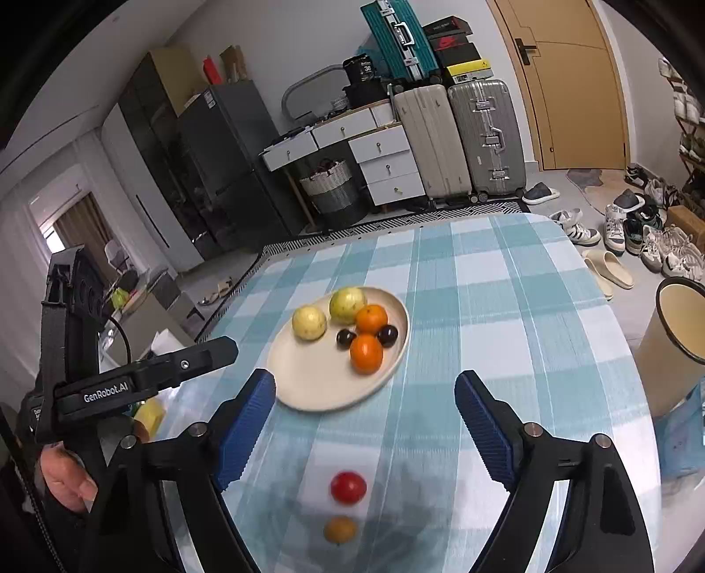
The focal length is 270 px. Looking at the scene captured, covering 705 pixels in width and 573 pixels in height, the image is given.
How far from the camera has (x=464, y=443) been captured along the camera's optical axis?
0.207 metres

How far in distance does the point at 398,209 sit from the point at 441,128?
0.663 m

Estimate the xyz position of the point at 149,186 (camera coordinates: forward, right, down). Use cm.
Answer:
(207.0, -240.3, -132.1)

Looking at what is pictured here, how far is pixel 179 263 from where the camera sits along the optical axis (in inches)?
112.50

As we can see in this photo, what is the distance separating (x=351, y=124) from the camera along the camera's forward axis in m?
1.374

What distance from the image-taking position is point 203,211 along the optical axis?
222.7 cm

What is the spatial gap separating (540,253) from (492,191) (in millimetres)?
1328

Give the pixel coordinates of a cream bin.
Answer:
(674, 335)

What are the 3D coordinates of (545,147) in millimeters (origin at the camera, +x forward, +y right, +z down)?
(1468, 1384, -1204)

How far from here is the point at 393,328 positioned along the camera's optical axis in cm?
31.3

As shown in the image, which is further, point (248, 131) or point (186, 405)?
point (248, 131)

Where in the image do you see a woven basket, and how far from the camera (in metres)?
(331,185), 1.677 metres

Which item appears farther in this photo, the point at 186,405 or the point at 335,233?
the point at 335,233

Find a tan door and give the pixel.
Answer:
[569,88]

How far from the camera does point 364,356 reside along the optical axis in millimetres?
283

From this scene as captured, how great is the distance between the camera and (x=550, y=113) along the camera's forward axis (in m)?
1.260

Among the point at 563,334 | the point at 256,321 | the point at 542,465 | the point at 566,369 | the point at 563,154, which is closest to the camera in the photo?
the point at 542,465

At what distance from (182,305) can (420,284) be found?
1737 millimetres

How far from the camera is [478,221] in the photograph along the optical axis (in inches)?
18.45

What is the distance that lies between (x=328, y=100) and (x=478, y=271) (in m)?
2.000
